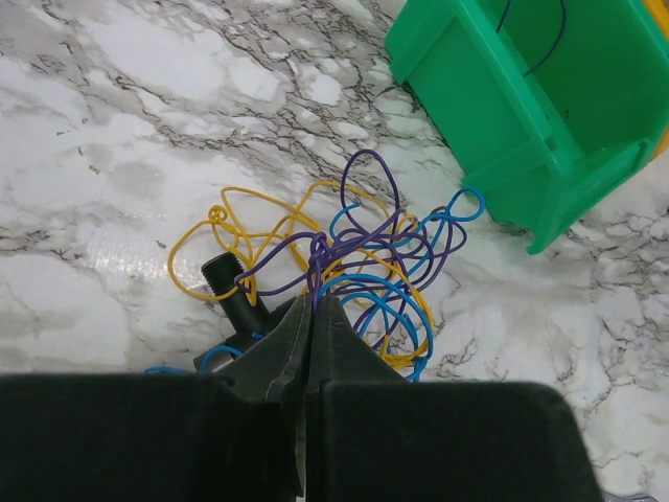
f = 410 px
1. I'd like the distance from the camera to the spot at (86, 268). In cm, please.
~21.2 cm
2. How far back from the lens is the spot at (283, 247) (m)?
~0.232 m
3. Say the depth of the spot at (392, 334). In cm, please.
~25.0 cm
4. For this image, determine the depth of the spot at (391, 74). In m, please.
~0.278 m
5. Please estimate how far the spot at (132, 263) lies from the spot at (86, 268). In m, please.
~0.022 m
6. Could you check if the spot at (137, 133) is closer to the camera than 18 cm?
no
